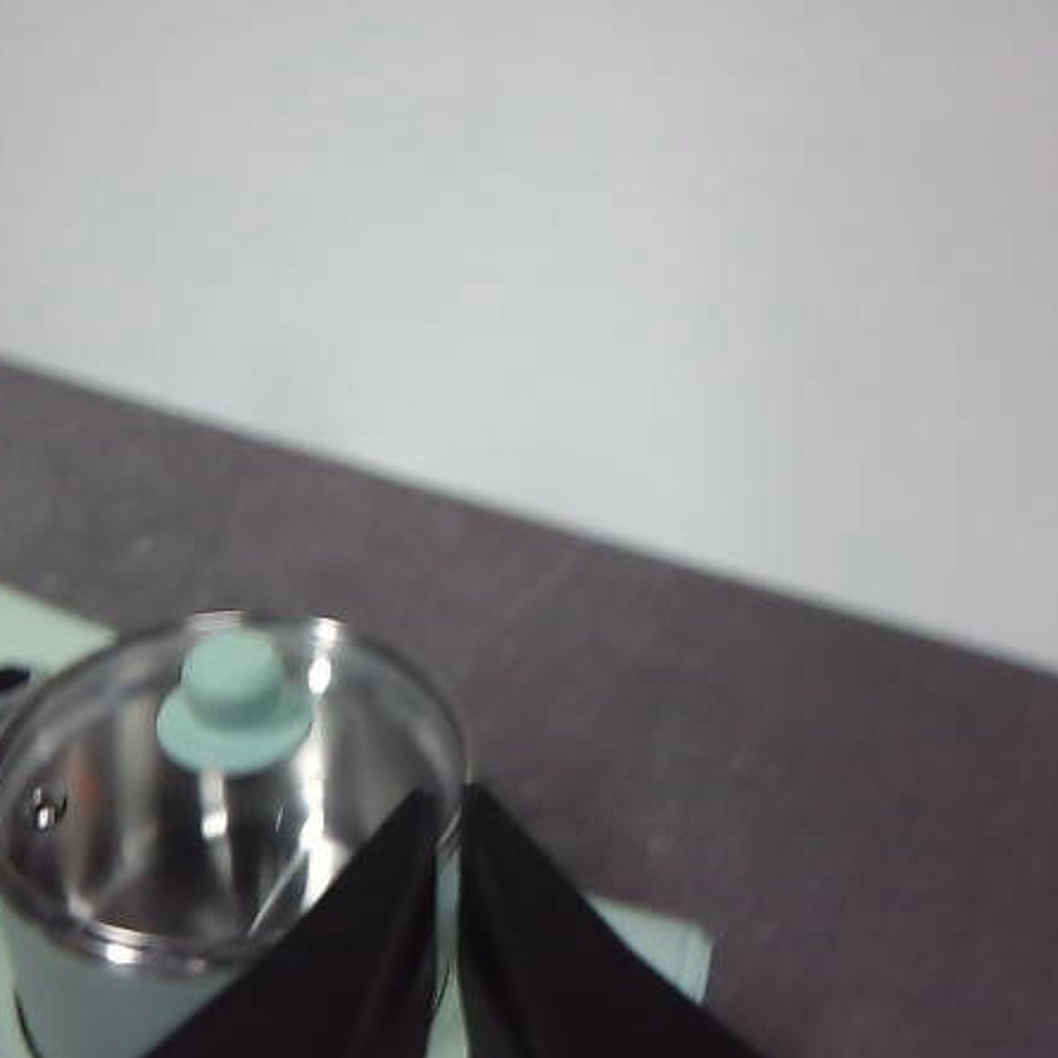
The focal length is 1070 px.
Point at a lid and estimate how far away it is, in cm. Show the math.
Pixel: (124, 838)
Edge pixels: (3, 897), (416, 671)
Size in pixels = sqrt((416 - 3)^2 + (897 - 671)^2) = 471 px
Actual size: about 15.5 cm
Depth = focal length * actual size / size in pixels = 1070 * 15.5 / 471 = 35.2 cm
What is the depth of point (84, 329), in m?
0.975
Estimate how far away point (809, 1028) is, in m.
0.455
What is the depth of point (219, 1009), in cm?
7.8
